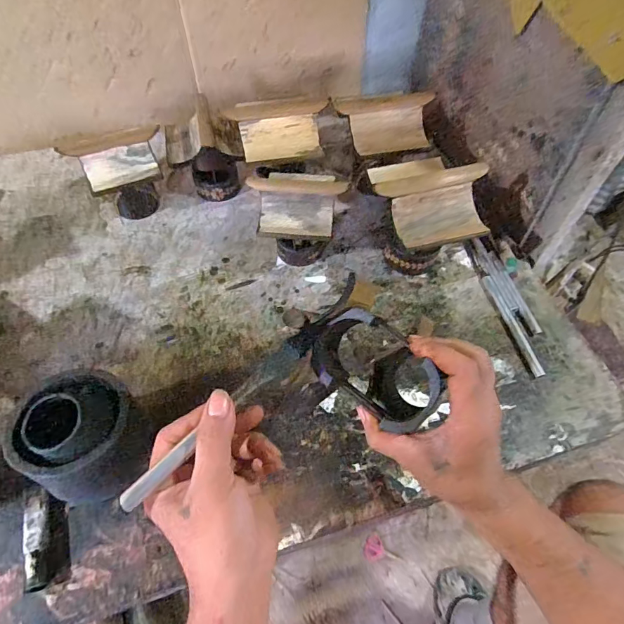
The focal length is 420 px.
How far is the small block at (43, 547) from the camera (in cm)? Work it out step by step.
Edges: (41, 488), (46, 588)
True size ≈ 9.5 cm
Size in pixels = √((46 - 41)² + (588 - 488)²) = 100 px
Depth = focal length · true size / size in pixels = 420 · 9.5 / 100 = 39.9 cm
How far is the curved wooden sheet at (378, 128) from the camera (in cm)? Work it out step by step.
Edges: (333, 105), (435, 97)
True size ≈ 15.4 cm
Size in pixels = √((435 - 333)² + (105 - 97)²) = 102 px
Depth = focal length · true size / size in pixels = 420 · 15.4 / 102 = 63.4 cm
